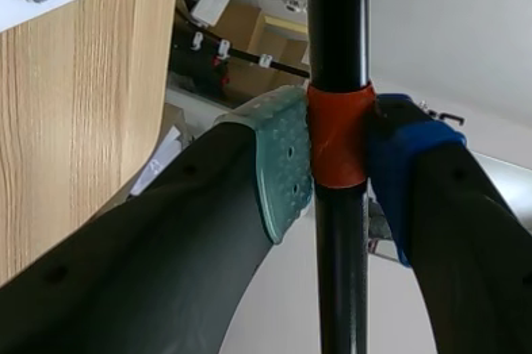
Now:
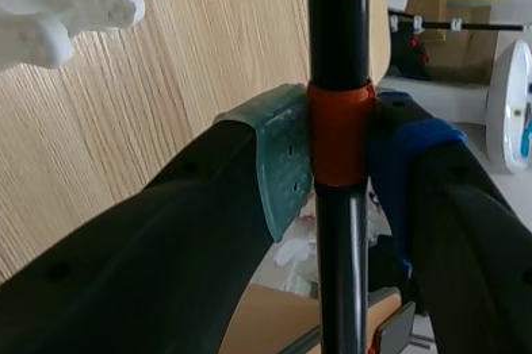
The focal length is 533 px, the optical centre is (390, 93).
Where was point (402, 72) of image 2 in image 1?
[198, 87]
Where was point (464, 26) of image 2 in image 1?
[273, 65]
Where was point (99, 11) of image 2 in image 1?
out of view
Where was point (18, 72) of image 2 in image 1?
out of view
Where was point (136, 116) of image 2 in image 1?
out of view
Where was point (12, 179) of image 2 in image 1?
out of view
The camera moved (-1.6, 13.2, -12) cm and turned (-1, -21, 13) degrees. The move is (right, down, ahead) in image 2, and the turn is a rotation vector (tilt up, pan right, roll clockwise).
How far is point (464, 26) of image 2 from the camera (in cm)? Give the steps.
Same point in image 1: (273, 65)
Lens distortion: small
Corrected for the turn = (273, 65) rotated by (1, 21, -13) degrees = (465, 61)
Shift in y = 61 - 26 = 35 px
Pixels from centre = 61 - 93 = -32 px
Depth = (focal length * move down - pixels from centre * move ahead) / shift = (533 * 13.2 - (-32) * (-12)) / 35 = (7035.6 - 384) / 35 = 6651.6 / 35 = 190.0 cm
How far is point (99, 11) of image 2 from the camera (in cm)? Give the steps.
Same point in image 1: out of view, so can't triangulate
Estimated depth ~ 26.2 cm
